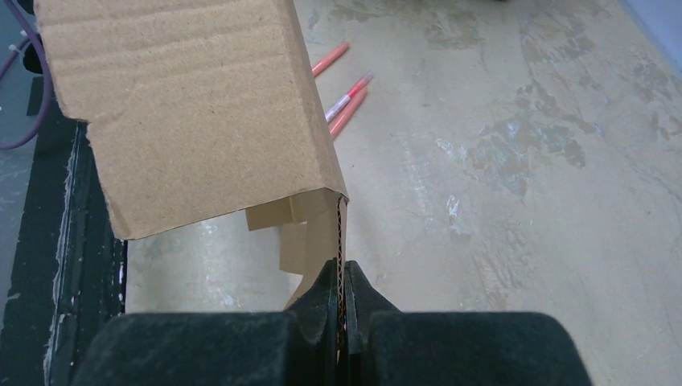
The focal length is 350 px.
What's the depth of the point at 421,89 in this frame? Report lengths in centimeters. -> I'd say 45.2 centimeters.
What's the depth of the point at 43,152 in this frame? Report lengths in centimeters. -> I'd say 42.0 centimeters.
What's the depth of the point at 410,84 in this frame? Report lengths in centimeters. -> I'd say 45.6 centimeters.
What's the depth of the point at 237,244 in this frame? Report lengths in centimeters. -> I'd say 37.4 centimeters.
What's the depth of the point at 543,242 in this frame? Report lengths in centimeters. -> I'd say 36.5 centimeters.
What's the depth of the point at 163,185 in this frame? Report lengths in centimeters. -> I'd say 8.0 centimeters.
